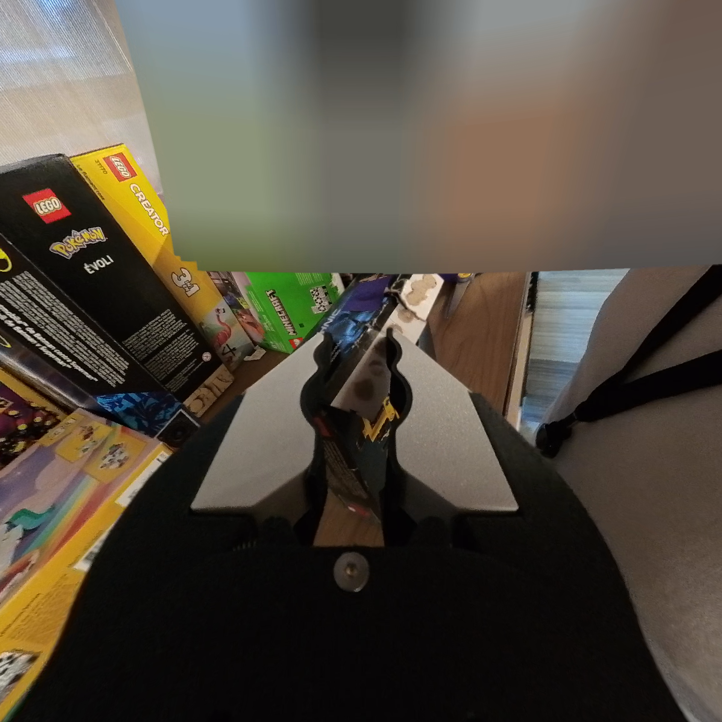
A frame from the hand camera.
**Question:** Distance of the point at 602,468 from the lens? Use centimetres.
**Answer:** 19.1 centimetres

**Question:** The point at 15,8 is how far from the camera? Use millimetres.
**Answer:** 405 millimetres

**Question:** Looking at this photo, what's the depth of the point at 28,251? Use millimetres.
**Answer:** 229 millimetres

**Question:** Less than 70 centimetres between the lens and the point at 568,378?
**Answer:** no

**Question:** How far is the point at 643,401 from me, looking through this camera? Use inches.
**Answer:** 6.8 inches

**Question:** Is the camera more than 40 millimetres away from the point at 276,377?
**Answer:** yes

